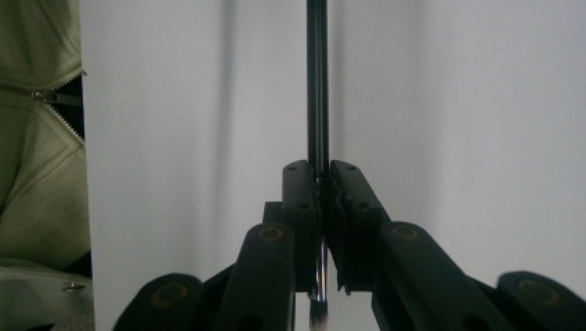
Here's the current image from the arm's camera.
Looking through the camera, the point at (x=101, y=59) is about 18 cm away.
Comparing the green sleeve at (x=33, y=171) with the point at (x=143, y=210), the nearer to the camera is the point at (x=143, y=210).
The point at (x=202, y=145) has a depth from the camera of 19 cm.
